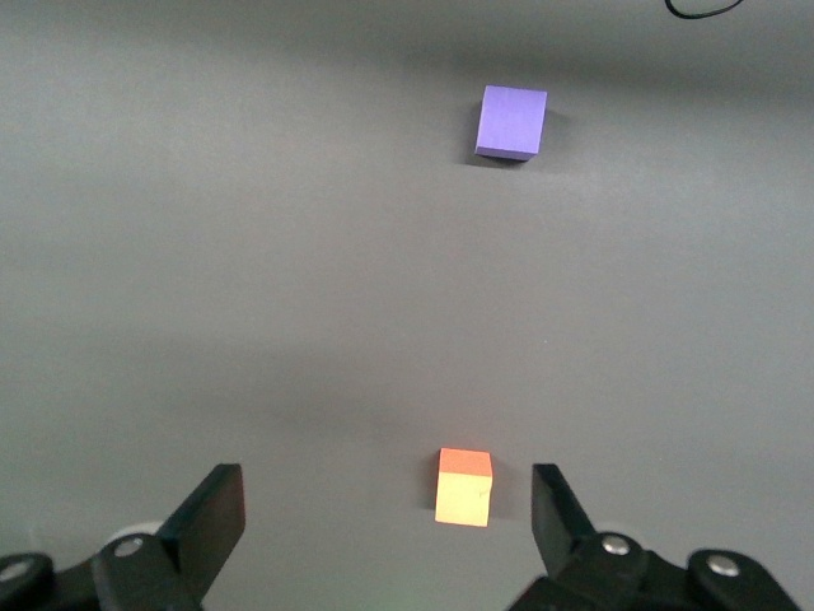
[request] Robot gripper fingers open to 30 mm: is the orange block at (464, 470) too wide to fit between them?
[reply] Yep
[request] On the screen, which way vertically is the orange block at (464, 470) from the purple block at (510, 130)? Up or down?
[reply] Down
